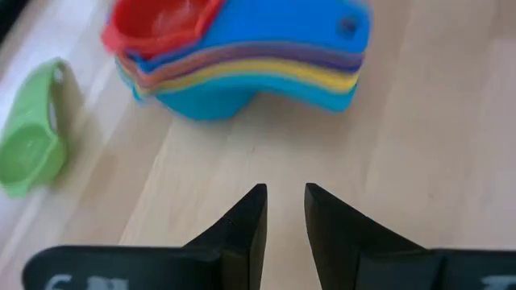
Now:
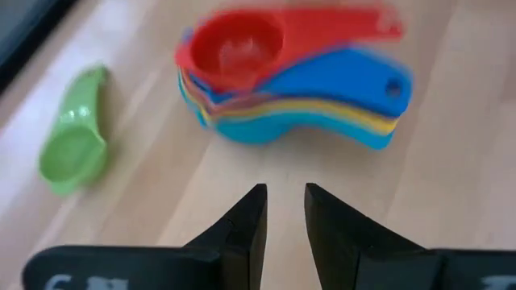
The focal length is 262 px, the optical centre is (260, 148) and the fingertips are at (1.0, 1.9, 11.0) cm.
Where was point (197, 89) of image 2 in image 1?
[130, 62]
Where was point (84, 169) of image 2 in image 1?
[38, 168]
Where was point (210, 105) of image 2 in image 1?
[140, 76]
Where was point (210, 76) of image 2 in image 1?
[137, 41]
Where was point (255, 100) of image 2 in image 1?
[191, 63]
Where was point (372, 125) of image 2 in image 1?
[329, 80]
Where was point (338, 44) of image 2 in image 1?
out of view
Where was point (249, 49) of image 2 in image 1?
[186, 12]
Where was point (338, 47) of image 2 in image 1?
out of view
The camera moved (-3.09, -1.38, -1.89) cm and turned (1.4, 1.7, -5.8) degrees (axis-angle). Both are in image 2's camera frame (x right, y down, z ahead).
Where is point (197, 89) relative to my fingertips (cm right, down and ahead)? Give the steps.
Same point in image 1: (130, 62)
Lens distortion: small
With the camera's turn undone = (130, 62) rotated by (-1.4, -1.7, 5.8) degrees = (130, 55)
Shift in x = 130 - 197 = -67 px
Pixels from centre = 130 - 260 = -130 px
Depth = (focal length * move right - pixels from centre * move ahead) / shift = (262 * (-3.09) - (-130) * (-1.89)) / (-67) = (-809.58 - 245.7) / (-67) = -1055.28 / (-67) = 15.8 cm
Right of the camera = (x - centre x) * depth / focal length = (197 - 260) * 15.8 / 262 = -3.8 cm
Down from the camera = (y - centre y) * depth / focal length = (89 - 148) * 15.8 / 262 = -3.6 cm
Offset = (right, down, depth) - fingertips = (-3.8, -3.6, 15.8) - (1.0, 1.9, 11.0) = (-4.8, -5.5, 4.8) cm
Between the fingers? no
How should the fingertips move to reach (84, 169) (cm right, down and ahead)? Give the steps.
Same point in image 1: (38, 168)
Lens distortion: small
With the camera's turn undone = (38, 168) rotated by (-1.4, -1.7, 5.8) degrees = (23, 151)
Shift in x = 23 - 84 = -61 px
Pixels from centre = 23 - 260 = -237 px
Depth = (focal length * move right - pixels from centre * move ahead) / shift = (262 * (-3.09) - (-237) * (-1.89)) / (-61) = (-809.58 - 447.93) / (-61) = -1257.51 / (-61) = 20.6 cm
Right of the camera: about -14.0 cm
Down from the camera: about 1.7 cm
Offset = (right, down, depth) - fingertips = (-14.0, 1.7, 20.6) - (1.0, 1.9, 11.0) = (-15.0, -0.2, 9.6) cm
Between the fingers? no
